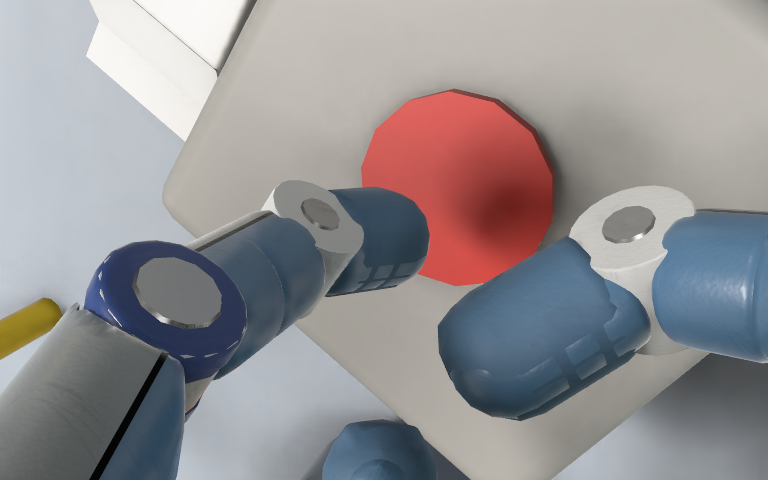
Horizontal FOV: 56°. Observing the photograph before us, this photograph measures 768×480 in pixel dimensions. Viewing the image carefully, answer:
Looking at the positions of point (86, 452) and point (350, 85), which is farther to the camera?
point (350, 85)

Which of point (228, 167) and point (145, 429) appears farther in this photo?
point (228, 167)

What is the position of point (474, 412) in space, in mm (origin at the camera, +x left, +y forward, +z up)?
(-22, 180, -43)

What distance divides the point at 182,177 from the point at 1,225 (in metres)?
0.196

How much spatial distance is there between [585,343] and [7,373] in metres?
0.369

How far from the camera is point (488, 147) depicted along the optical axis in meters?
0.151

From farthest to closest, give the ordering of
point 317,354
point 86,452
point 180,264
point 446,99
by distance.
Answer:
1. point 317,354
2. point 446,99
3. point 180,264
4. point 86,452

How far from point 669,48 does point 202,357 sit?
0.339 ft

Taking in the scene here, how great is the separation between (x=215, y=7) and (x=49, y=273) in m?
0.204

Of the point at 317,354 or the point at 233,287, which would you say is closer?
the point at 233,287

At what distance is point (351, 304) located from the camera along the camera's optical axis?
0.601 ft

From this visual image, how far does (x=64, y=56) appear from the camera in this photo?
0.290 metres

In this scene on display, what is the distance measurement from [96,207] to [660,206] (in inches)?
10.67

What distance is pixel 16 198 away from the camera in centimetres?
33.0

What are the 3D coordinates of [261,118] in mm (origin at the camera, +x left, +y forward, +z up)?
(29, 175, 29)

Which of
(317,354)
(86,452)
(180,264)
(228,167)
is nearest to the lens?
(86,452)

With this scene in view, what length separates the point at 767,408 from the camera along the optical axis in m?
0.227

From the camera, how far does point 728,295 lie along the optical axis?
8.0 cm

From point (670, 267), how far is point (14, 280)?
34.0cm

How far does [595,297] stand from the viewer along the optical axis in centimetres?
8.9

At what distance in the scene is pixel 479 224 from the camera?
0.158 m

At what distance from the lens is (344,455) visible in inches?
4.32

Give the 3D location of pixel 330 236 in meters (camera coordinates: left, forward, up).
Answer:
(0.008, 0.110, 0.001)
